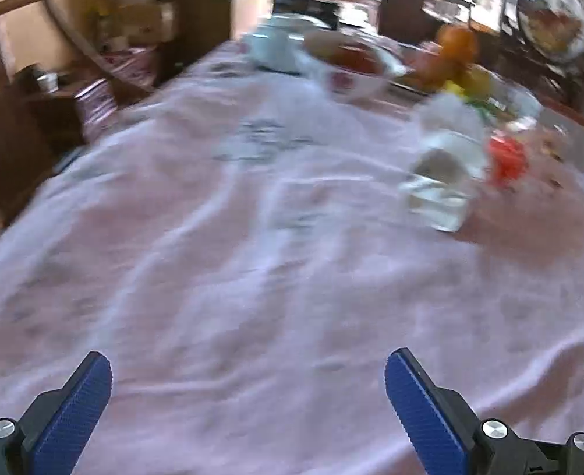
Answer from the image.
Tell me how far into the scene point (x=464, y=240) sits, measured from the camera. Roughly 28.4cm.
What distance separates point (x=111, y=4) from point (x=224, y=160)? 243.9cm
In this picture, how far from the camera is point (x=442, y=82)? That's 50.9cm.
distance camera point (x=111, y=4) The camera is 184.3cm from point (x=111, y=4).
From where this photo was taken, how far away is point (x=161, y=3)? 177.8cm from the camera.
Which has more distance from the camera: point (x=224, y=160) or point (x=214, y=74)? It's point (x=214, y=74).
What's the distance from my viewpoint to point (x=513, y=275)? Around 26.2cm.
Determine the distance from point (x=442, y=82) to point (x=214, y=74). Around 35.9cm, point to point.
